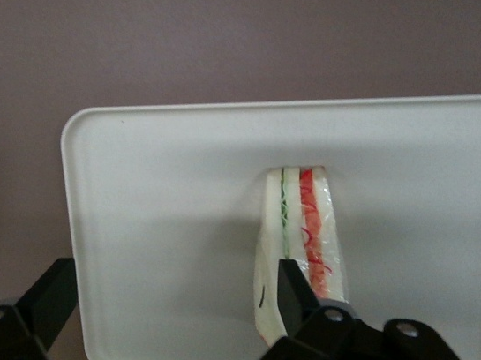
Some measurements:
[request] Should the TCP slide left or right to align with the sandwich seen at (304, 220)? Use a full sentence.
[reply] The lateral correction needed for the sandwich seen at (304, 220) is to the right.
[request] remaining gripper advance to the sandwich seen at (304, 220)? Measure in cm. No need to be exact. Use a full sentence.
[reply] The remaining forward travel before the fingers are even with the sandwich seen at (304, 220) is 9 centimetres.
